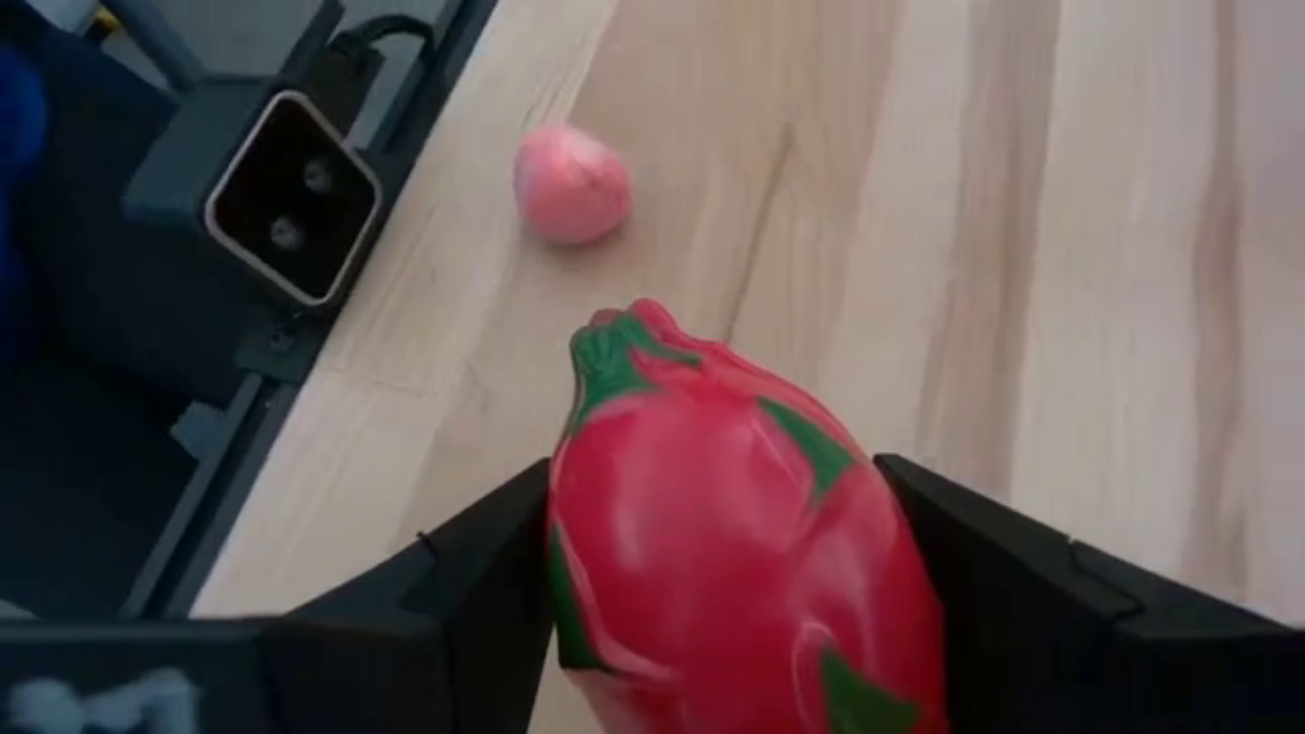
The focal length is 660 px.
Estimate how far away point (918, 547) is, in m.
0.09
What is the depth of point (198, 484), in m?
0.18
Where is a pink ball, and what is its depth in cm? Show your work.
Position in the image: (567, 176)
Edges: (524, 140), (613, 230)
Span in pixels = √((613 - 524)² + (230 - 140)²) = 127 px
Actual span ≈ 3.3 cm
Distance from the camera = focal length × actual span / span in pixels = 660 × 3.3 / 127 = 17.1 cm
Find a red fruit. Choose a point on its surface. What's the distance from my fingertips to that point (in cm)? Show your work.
Where the fingertips would meet: pixel (718, 483), depth ≈ 10.9 cm
Red fruit: pixel (749, 614), depth ≈ 6.7 cm
Ahead = object depth - fingertip depth = 6.7 - 10.9 = -4.2 cm
Right of the fingertips ≈ -0.1 cm
Down from the fingertips ≈ 0.6 cm
Distance = √(ahead² + right² + down²) = √((-4.2)² + (-0.1)² + 0.6²) = 4.2 cm
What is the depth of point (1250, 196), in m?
0.17
